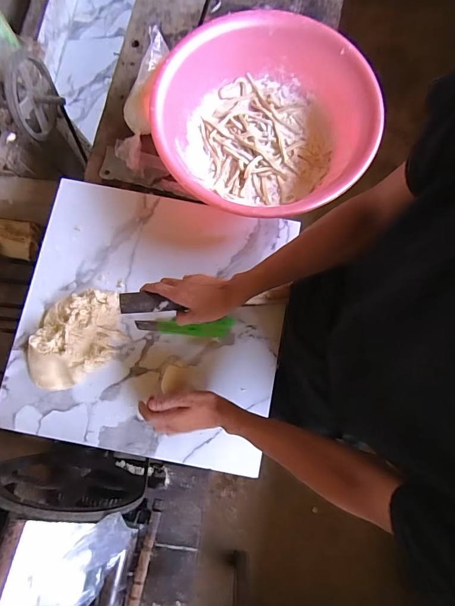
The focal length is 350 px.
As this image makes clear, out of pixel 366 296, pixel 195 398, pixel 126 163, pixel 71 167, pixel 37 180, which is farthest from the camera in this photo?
pixel 71 167

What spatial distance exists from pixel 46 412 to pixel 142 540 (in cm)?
28.5

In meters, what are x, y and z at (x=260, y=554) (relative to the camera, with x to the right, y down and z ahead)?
(0.133, 1.000, 1.368)

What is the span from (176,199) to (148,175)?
8.0 centimetres

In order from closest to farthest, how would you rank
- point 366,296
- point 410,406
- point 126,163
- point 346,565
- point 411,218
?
point 410,406, point 411,218, point 366,296, point 126,163, point 346,565

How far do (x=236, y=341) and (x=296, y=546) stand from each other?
121.9 cm

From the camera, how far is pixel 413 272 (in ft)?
0.979

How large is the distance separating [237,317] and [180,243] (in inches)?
7.47

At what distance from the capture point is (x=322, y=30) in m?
0.671

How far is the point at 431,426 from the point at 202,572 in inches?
57.13

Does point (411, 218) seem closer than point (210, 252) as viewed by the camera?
Yes

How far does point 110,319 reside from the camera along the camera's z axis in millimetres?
659

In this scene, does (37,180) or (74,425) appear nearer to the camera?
(74,425)

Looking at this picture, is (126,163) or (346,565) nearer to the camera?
(126,163)

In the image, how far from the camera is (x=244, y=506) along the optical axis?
1432mm

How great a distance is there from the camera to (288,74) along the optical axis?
29.58 inches

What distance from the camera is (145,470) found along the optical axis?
0.827 metres

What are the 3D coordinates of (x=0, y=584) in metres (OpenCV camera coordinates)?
(-0.331, 0.411, 0.510)

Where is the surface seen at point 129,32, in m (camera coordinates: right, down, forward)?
(-0.225, -0.627, 0.815)

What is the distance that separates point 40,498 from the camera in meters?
0.566

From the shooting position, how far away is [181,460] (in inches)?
24.78

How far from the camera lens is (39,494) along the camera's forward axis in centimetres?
57.0

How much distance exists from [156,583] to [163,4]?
1.346m
